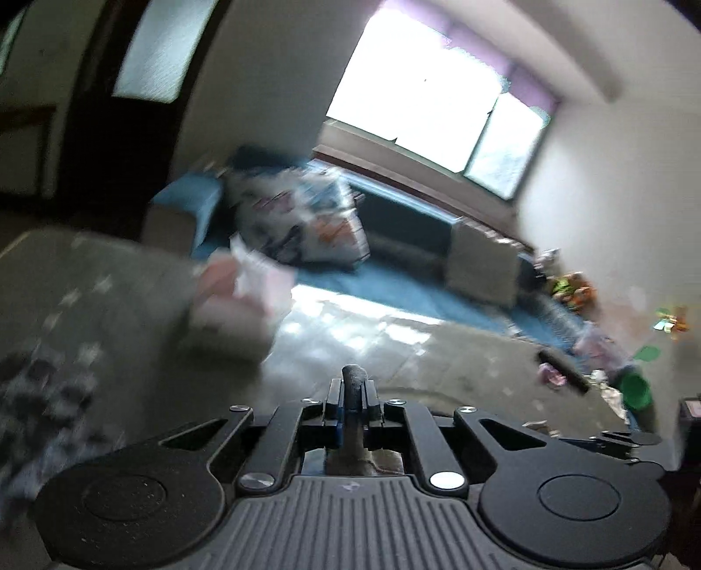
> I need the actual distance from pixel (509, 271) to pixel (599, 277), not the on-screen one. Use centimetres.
78.9 cm or so.
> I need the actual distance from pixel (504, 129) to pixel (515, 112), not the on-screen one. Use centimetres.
23.5 cm or so.
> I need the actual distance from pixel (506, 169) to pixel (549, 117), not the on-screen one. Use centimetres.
81.1 cm or so.
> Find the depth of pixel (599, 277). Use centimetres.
That's 195.7 cm.
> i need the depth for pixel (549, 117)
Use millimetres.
Its depth is about 2447 mm.
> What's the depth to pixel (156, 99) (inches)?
56.4 in or so.
